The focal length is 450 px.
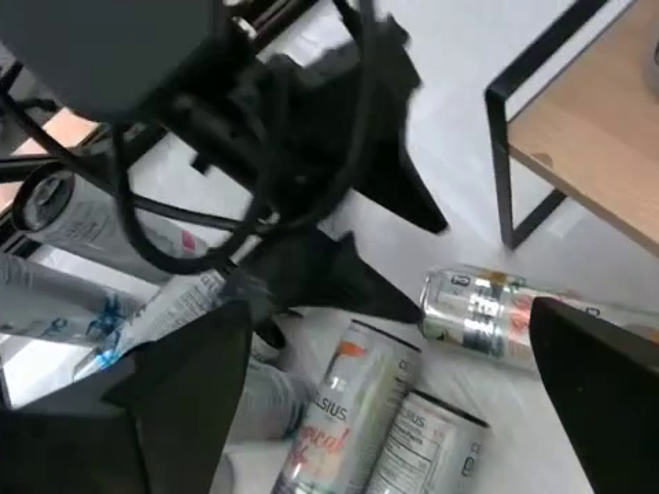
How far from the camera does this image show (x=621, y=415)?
7.5 centimetres

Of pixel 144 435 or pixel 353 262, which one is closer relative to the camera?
pixel 144 435

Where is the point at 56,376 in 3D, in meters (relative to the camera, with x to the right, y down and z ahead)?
(-0.275, 0.132, 0.462)

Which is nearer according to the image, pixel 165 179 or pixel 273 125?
pixel 273 125

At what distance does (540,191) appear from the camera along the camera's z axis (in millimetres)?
340

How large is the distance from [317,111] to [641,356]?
16.7 centimetres

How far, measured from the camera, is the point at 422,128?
40.2cm

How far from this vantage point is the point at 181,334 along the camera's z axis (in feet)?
0.277

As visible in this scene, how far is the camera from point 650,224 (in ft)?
0.559

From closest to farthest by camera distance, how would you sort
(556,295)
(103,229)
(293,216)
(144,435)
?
(144,435)
(293,216)
(556,295)
(103,229)

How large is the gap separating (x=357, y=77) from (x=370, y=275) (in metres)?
0.093

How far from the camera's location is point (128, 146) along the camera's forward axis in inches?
20.63

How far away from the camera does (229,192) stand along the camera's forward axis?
0.463 m

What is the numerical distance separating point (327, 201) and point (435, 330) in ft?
0.446

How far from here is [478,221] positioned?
35.0 cm

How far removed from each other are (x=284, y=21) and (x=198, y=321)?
0.513 meters

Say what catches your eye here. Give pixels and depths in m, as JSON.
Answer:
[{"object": "shelf", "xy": [656, 194], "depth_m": 0.173}]

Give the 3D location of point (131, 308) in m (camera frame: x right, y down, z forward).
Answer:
(-0.184, 0.057, 0.422)
